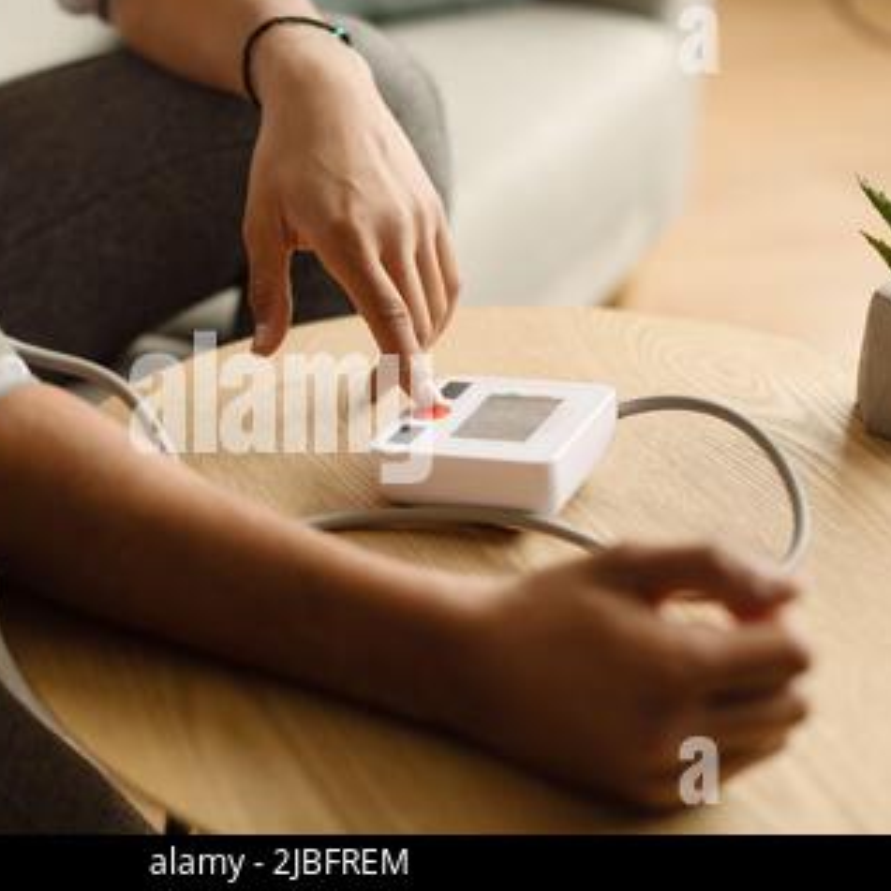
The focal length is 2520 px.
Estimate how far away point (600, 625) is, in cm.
98.5
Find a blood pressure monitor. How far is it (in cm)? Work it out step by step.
Pixel: (498, 445)
Opposite edges: (380, 465), (614, 425)
Apparent size = √((614 − 380)² + (465 − 425)²) = 237 px
Real size ≈ 11.3 cm
Depth = focal length × real size / apparent size = 2520 × 11.3 / 237 = 120.2 cm
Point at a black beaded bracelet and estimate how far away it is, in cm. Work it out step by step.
Pixel: (265, 29)
Opposite edges: (243, 66), (335, 23)
Apparent size = √((335 − 243)² + (66 − 23)²) = 102 px
Real size ≈ 5.8 cm
Depth = focal length × real size / apparent size = 2520 × 5.8 / 102 = 143.3 cm
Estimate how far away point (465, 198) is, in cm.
194.8
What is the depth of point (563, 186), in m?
2.110
